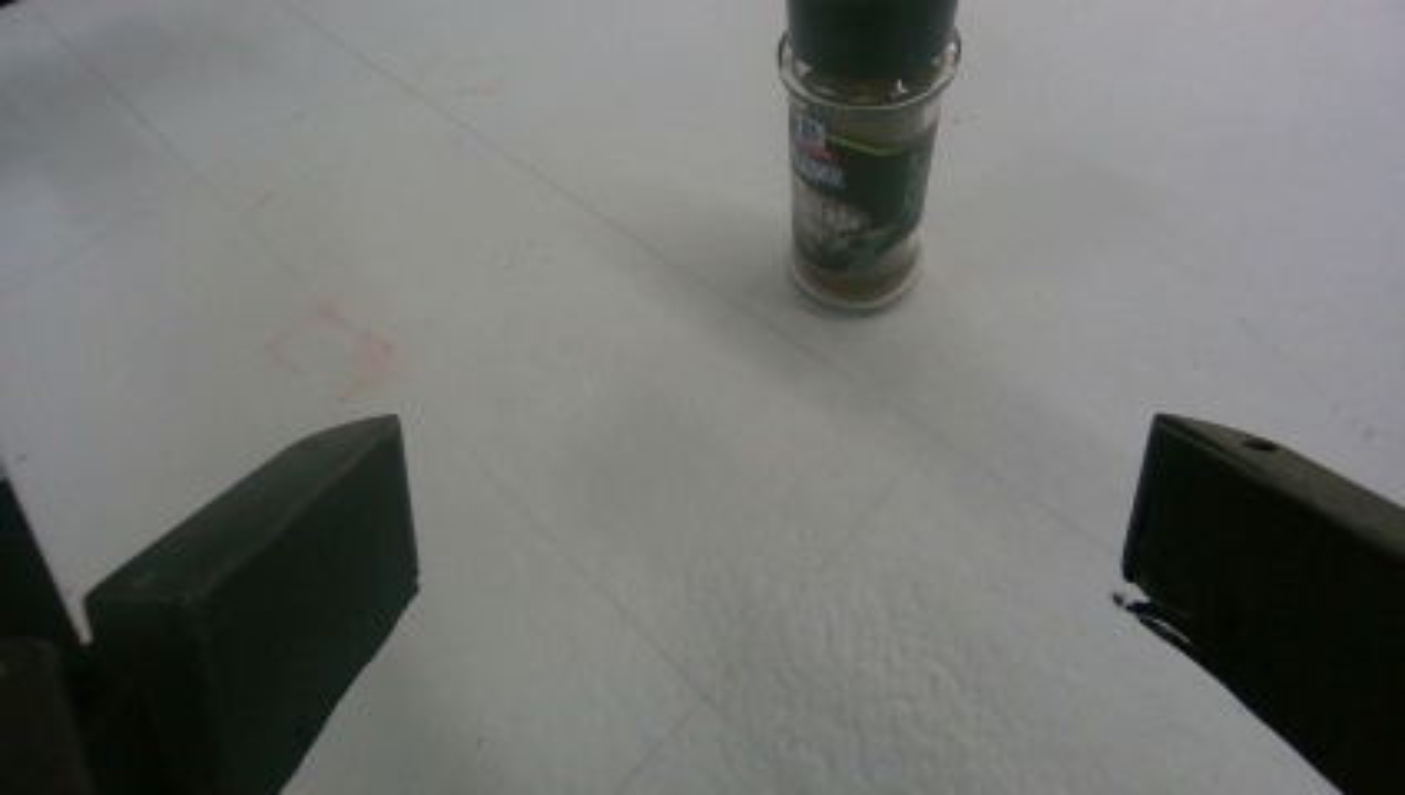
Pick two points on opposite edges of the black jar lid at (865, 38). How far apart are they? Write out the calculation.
True span ≈ 3.4 cm
Endpoints: (790, 38), (949, 38)
Apparent span = 949 - 790 = 159 px
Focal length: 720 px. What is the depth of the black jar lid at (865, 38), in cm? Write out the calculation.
Depth = focal length · true span / apparent span = 720 · 3.4 / 159 = 15.4 cm
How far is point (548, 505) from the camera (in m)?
0.202
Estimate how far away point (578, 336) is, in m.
0.233
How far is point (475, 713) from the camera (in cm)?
17.4
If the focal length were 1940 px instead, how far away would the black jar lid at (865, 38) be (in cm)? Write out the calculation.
Depth = focal length · true span / apparent span = 1940 · 3.4 / 159 = 41.5 cm
